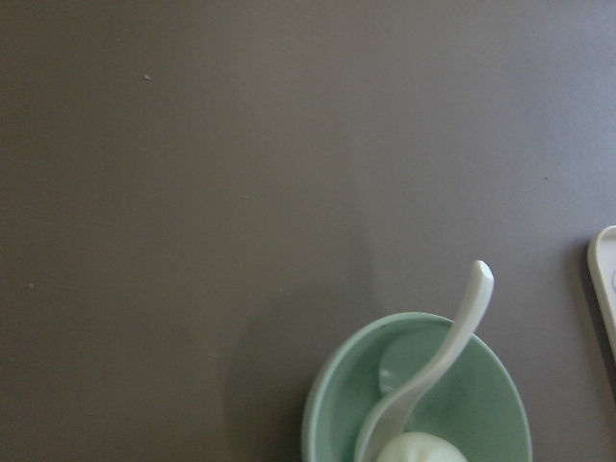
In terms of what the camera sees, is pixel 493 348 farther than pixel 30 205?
Yes

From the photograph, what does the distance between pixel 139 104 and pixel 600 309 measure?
0.387 meters

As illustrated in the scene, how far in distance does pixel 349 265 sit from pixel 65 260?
171 mm

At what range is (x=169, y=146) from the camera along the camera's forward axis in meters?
0.280

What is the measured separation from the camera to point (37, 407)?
0.732 ft

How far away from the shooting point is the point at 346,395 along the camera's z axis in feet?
0.870

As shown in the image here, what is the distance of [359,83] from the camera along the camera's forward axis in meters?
0.343

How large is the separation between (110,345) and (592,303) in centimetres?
36.4

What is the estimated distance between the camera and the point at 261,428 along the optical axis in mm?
258

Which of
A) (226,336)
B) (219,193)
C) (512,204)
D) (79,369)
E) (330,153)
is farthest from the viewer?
(512,204)

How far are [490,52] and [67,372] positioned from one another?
409 millimetres

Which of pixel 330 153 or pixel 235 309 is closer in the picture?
pixel 235 309

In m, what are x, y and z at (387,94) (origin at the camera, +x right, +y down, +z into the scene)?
(0.062, -0.108, 0.349)

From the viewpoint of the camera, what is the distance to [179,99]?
29.0 centimetres

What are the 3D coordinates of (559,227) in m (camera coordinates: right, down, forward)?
(0.212, -0.005, 0.377)

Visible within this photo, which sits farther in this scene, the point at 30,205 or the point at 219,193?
the point at 219,193

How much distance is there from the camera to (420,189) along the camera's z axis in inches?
13.30

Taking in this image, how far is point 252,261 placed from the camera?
28.0 centimetres

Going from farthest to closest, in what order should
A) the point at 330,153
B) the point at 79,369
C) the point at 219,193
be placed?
the point at 330,153
the point at 219,193
the point at 79,369

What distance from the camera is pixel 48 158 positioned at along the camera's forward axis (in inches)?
10.01

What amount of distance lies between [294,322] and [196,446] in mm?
87

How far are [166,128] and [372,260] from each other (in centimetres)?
16.0

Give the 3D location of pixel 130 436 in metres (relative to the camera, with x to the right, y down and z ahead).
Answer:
(-0.093, 0.106, 0.234)
